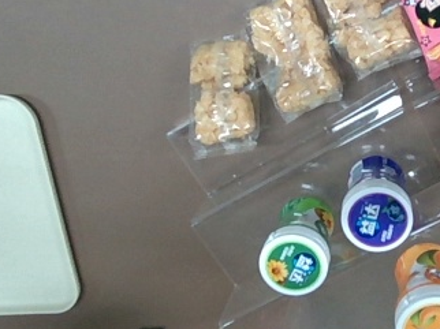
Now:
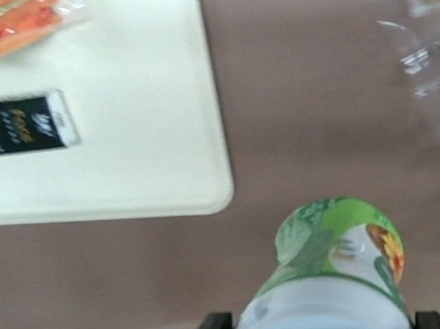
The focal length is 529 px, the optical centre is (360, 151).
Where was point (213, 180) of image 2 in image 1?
[63, 284]
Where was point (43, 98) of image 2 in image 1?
out of view
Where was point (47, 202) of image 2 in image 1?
out of view
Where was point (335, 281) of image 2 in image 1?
out of view
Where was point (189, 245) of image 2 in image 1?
out of view
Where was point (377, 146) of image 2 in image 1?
[201, 258]
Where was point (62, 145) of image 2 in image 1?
out of view
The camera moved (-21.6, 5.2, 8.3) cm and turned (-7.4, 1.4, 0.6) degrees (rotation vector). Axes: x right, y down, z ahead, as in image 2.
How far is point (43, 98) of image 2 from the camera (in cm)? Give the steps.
Match in image 1: out of view, so can't triangulate
Estimated depth ≈ 48.8 cm
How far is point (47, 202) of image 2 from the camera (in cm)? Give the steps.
Match in image 1: out of view, so can't triangulate
Estimated depth ≈ 56.2 cm
